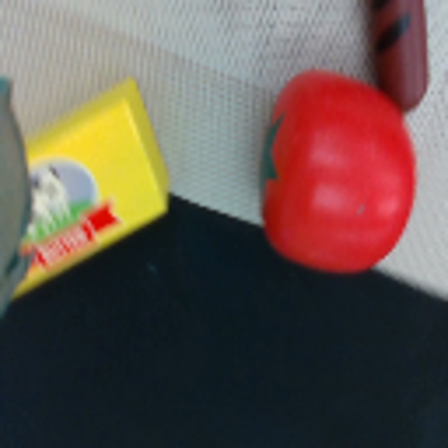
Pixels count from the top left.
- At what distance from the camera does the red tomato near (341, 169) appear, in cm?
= 14.5
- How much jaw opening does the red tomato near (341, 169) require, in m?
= 0.051
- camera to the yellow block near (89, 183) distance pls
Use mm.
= 166
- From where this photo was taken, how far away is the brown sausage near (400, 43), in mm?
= 156
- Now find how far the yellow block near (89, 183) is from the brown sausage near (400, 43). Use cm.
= 12.2
